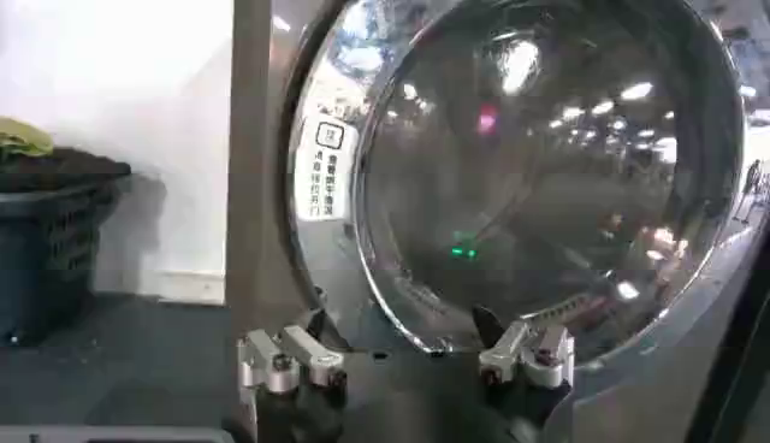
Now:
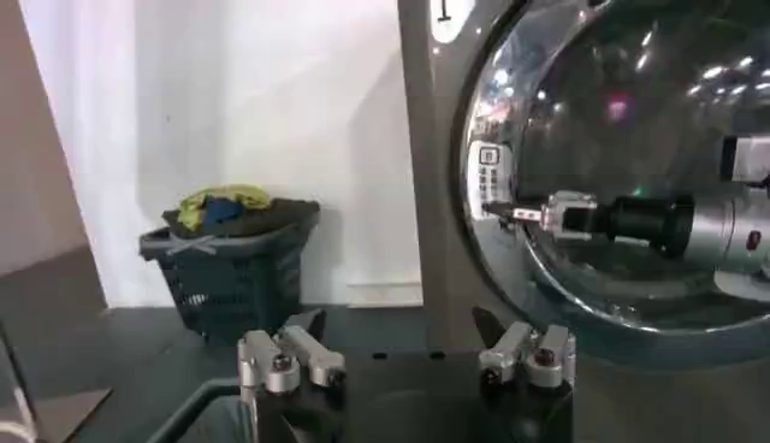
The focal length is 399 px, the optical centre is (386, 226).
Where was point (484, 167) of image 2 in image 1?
[321, 150]
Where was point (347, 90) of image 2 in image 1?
[191, 34]
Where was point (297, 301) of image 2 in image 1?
[86, 288]
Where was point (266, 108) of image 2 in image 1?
[68, 25]
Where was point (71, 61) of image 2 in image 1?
out of view
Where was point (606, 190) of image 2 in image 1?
[459, 207]
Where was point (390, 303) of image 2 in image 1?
[213, 300]
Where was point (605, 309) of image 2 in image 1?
[438, 344]
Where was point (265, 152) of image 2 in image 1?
[60, 84]
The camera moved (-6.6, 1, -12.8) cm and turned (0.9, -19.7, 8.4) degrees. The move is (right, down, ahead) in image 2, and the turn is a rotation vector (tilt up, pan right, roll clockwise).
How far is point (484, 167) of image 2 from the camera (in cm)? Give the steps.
Match in image 1: (321, 150)
Lens distortion: small
With the camera's turn undone = (321, 150) rotated by (-0.9, 19.7, -8.4) degrees = (449, 157)
Parallax in x = 449 - 484 = -35 px
Pixels from centre = 449 - 386 = 63 px
Depth = (focal length · move right - pixels from centre · move ahead) / parallax = (399 · (-6.6) - 63 · (-12.8)) / (-35) = (-2633.4 - (-806.4)) / (-35) = -1827 / (-35) = 52.2 cm
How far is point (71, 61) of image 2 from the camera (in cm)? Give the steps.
Match in image 1: out of view, so can't triangulate
Estimated depth ≈ 134.6 cm
